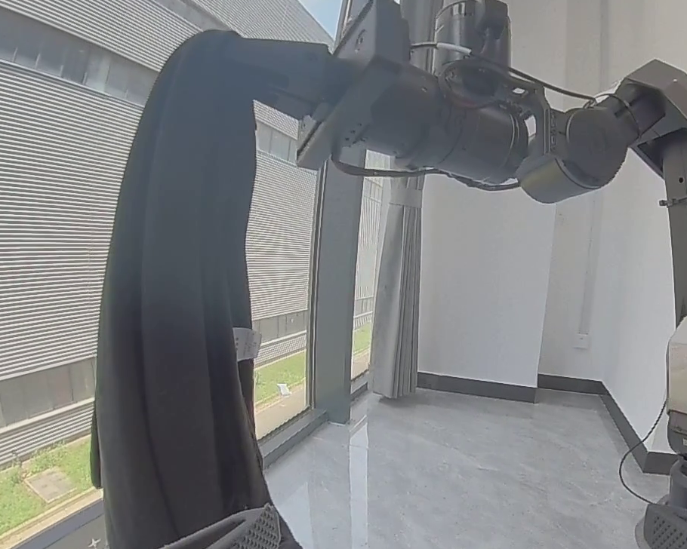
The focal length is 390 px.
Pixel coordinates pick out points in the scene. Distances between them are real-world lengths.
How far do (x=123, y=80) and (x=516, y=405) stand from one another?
1.953m

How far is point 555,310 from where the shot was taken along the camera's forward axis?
201.1cm

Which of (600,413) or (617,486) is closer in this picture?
(617,486)

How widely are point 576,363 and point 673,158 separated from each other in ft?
6.680

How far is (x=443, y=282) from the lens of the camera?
1.961 metres

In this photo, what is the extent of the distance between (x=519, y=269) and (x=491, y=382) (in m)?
0.603

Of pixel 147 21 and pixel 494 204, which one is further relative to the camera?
pixel 494 204

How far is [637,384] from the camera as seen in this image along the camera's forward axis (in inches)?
53.88

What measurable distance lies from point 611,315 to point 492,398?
85.3 cm

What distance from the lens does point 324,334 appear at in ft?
5.003

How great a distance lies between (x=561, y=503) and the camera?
3.208ft

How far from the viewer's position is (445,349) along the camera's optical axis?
6.444ft

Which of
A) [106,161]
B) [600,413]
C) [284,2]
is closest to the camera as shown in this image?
[106,161]

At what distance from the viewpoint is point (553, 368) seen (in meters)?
2.014

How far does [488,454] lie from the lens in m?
1.305

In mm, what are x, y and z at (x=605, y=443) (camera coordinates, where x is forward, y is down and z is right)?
(1354, 731, 1102)

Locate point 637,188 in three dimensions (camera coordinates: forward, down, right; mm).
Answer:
(1632, -481, 1443)

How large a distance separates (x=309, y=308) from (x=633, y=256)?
1567 millimetres

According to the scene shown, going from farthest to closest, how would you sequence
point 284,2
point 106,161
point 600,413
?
point 600,413 → point 284,2 → point 106,161

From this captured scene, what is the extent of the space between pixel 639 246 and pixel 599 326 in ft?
1.867

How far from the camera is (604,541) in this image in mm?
785

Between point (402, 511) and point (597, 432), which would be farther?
point (597, 432)

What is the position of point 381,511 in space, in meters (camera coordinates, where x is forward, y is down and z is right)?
(0.984, 0.651, 0.079)
